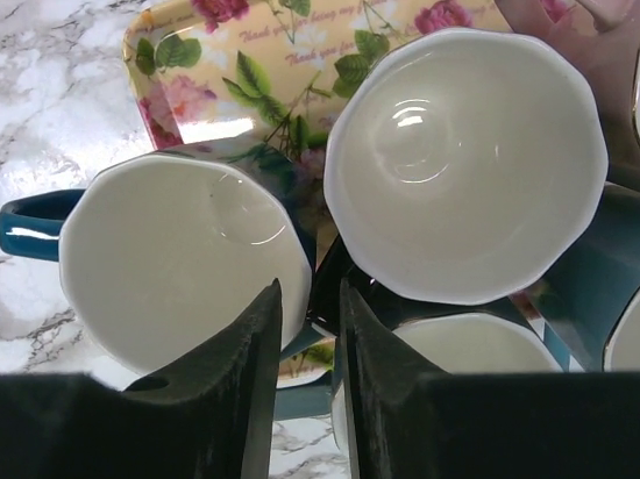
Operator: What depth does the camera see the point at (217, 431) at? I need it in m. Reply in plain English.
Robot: Somewhere near 0.068 meters.
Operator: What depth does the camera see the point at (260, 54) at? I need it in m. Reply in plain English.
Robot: Somewhere near 0.234 meters.
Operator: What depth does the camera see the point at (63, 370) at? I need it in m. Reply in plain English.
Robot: Somewhere near 0.299 meters.
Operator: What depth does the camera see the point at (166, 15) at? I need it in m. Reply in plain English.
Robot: Somewhere near 0.222 meters.
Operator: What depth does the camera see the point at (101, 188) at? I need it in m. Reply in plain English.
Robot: Somewhere near 0.142 meters.
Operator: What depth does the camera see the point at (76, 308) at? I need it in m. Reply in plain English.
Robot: Somewhere near 0.155 meters.
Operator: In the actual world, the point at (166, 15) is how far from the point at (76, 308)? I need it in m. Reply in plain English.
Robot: Around 0.149 meters, point to point.
